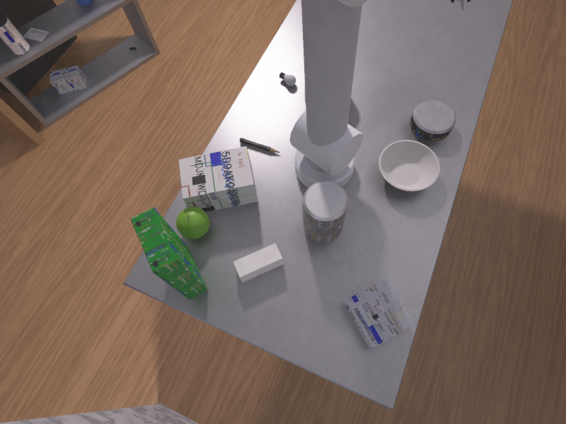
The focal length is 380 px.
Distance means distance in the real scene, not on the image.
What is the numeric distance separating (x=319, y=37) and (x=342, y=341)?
0.464m

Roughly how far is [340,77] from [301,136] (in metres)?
0.178

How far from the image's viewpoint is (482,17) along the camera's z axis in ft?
3.041

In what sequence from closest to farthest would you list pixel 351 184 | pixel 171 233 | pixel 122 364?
pixel 171 233 → pixel 351 184 → pixel 122 364

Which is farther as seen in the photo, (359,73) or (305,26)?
(359,73)

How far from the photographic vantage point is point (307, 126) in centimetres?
63.5

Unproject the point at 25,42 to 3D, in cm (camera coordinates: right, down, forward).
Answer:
(-93.7, -62.0, 138.9)

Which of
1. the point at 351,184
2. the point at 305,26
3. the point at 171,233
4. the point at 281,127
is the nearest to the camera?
the point at 305,26

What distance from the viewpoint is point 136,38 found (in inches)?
70.96

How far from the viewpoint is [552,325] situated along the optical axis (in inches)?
46.80

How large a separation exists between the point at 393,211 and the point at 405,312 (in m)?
0.196

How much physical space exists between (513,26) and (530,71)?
0.268 m

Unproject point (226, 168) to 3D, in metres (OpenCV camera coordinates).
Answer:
(-0.104, -0.080, 0.704)

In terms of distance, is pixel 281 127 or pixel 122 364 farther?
pixel 122 364

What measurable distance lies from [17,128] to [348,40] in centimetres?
154.5

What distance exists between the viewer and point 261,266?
25.98 inches

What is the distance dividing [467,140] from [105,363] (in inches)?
47.83

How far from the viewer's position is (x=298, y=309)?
0.660 m

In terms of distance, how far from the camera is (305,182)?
0.745m

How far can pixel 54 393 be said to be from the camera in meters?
1.186

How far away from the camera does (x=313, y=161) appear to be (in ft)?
2.267

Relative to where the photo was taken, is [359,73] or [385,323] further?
[359,73]

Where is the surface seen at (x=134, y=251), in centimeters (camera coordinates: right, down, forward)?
(-53.3, 14.1, 137.0)
